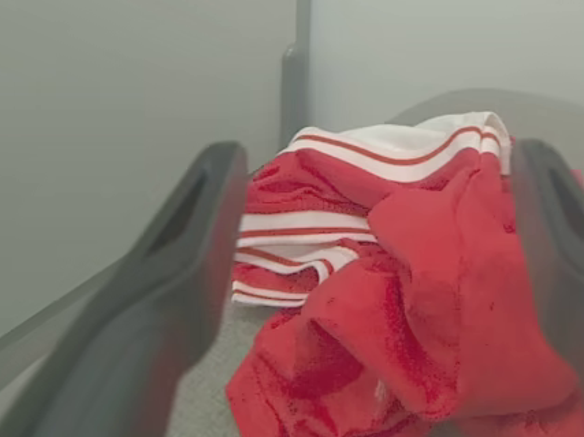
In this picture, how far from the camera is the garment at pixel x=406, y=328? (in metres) 0.250 meters
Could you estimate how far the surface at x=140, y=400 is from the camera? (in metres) 0.075 meters
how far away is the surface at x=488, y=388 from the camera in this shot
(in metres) 0.237 meters
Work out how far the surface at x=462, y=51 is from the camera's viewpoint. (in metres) 0.791 meters
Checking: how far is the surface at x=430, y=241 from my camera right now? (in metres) 0.248 meters
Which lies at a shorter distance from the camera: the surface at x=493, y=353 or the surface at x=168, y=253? the surface at x=168, y=253
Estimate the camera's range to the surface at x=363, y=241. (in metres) 0.317 meters
